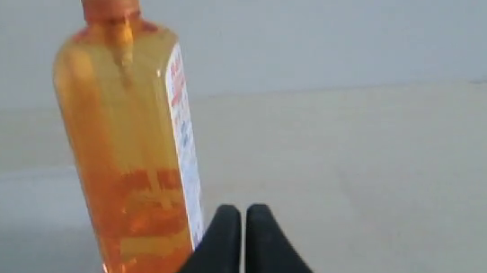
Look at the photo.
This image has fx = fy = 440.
<question>Could you work out how far sideways the hand must move to line up with the bottle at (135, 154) (cm)?</question>
<answer>7.5 to the left</answer>
<question>How much distance separates the camera from the bottle (cm)? Number only.</question>
<answer>30.1</answer>
